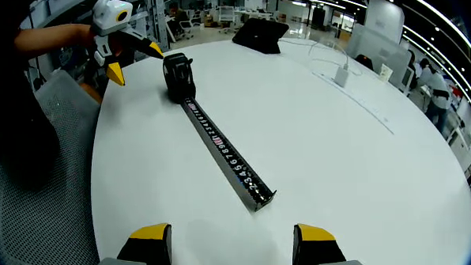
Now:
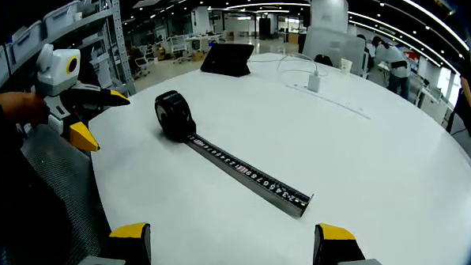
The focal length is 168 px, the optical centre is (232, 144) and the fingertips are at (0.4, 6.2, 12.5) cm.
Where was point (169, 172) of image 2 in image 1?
[155, 128]
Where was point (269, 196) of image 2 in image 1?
[231, 177]
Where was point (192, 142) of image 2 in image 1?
[186, 105]
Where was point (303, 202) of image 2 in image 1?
[263, 196]
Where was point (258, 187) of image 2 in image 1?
[224, 164]
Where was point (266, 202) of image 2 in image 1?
[228, 183]
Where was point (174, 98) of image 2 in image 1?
[178, 60]
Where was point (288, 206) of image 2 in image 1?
[246, 194]
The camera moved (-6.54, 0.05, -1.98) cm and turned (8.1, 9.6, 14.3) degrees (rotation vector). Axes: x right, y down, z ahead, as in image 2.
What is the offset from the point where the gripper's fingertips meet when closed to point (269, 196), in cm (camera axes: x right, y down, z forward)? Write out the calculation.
Match in image 1: (231, 177)
Lens distortion: small
Corrected for the turn = (231, 177) rotated by (-8.1, -9.6, -14.3) degrees = (214, 206)
Parallax in x = 214 - 269 = -55 px
Pixels from centre = 214 - 232 = -18 px
Depth = (focal length * move right - pixels from centre * move ahead) / parallax = (168 * (-6.54) - (-18) * (-1.98)) / (-55) = (-1098.72 - 35.64) / (-55) = -1134.36 / (-55) = 20.6 cm
Right of the camera ~ 4.8 cm
Down from the camera ~ 6.8 cm
From the fingertips = (right, down, depth) - fingertips = (4.8, 6.8, 20.6) - (0.4, 6.2, 12.5) = (4.4, 0.6, 8.1) cm
Is that point where the fingertips would close? no
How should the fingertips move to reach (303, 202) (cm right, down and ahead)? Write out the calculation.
Match in image 1: (263, 196)
Lens distortion: too large to triangulate
Estimated depth ~ 17.9 cm
Right of the camera ~ 8.5 cm
Down from the camera ~ 7.0 cm
From the fingertips = (right, down, depth) - fingertips = (8.5, 7.0, 17.9) - (0.4, 6.2, 12.5) = (8.1, 0.8, 5.4) cm
Is that point where the fingertips would close? no
